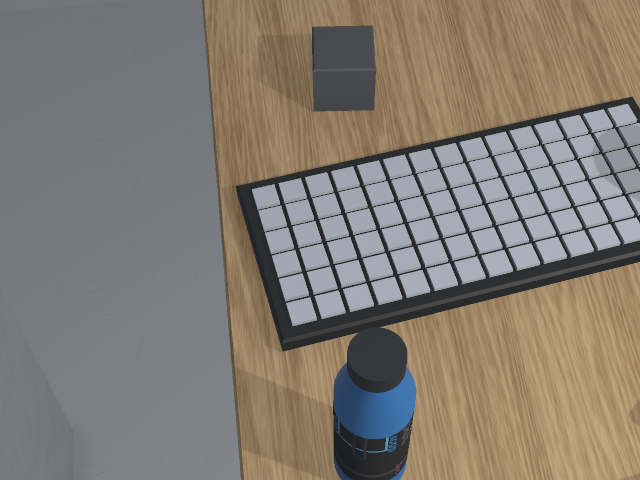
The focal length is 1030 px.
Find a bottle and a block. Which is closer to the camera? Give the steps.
Bottle: at (373, 408), depth ≈ 52.3 cm
Block: at (343, 68), depth ≈ 73.8 cm
Compare the depths: 52.3 < 73.8
Closer: bottle
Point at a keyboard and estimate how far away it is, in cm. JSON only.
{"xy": [447, 222], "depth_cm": 69.6}
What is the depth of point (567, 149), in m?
0.73
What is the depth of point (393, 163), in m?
0.72
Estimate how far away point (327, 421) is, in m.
0.63
